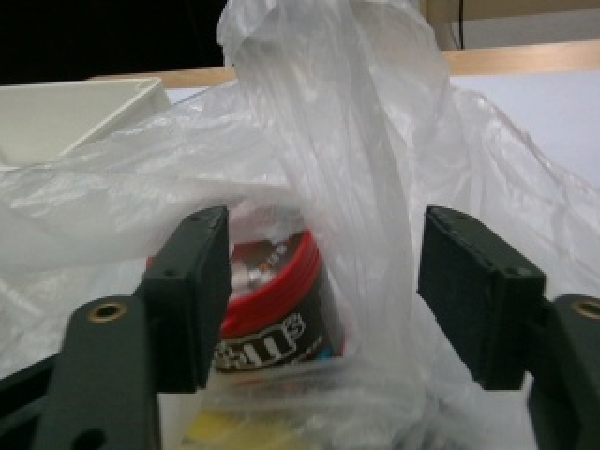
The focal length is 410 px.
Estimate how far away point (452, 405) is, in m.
0.152
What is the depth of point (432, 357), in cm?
17.0
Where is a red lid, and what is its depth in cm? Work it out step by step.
Position in the image: (267, 304)
Endpoints: (226, 338), (317, 251)
Apparent size = √((317 - 226)² + (338 - 251)²) = 126 px
Physical size ≈ 4.3 cm
Depth = focal length × physical size / apparent size = 410 × 4.3 / 126 = 14.0 cm
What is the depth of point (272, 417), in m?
0.161
